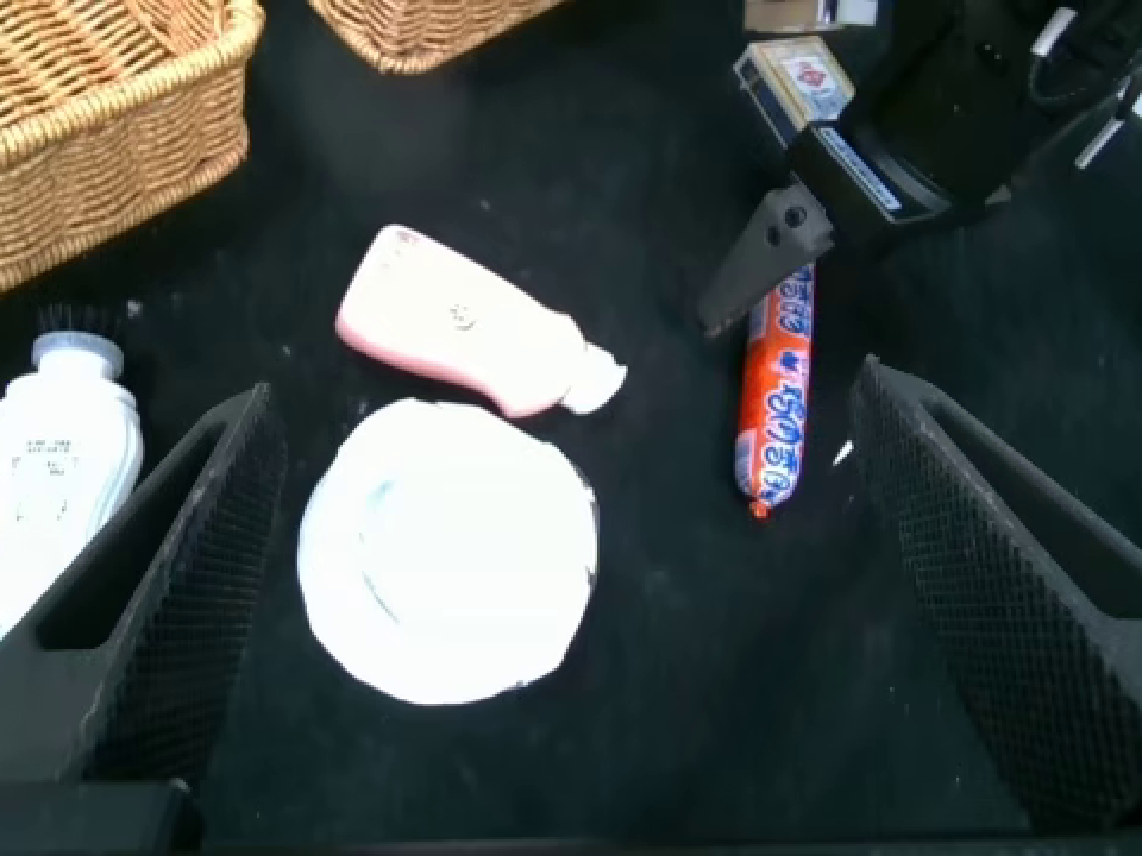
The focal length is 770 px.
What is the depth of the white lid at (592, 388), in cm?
32.2
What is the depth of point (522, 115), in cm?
38.6
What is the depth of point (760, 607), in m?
0.320
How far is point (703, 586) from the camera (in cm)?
31.5
